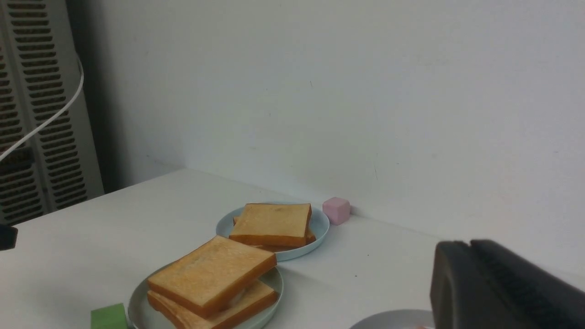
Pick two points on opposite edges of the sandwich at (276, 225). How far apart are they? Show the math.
Actual size ~ 11.6 cm
Endpoints: (234, 225), (308, 225)
Size in the image = 308 - 234 = 74 px
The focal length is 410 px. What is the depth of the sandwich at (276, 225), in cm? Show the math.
Distance from the camera = focal length * actual size / size in the image = 410 * 11.6 / 74 = 64.3 cm
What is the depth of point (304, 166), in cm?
78.7
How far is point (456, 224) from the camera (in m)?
0.631
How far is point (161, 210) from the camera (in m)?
0.802
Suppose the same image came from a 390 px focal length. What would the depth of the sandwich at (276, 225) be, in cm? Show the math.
Distance from the camera = focal length * actual size / size in the image = 390 * 11.6 / 74 = 61.1 cm
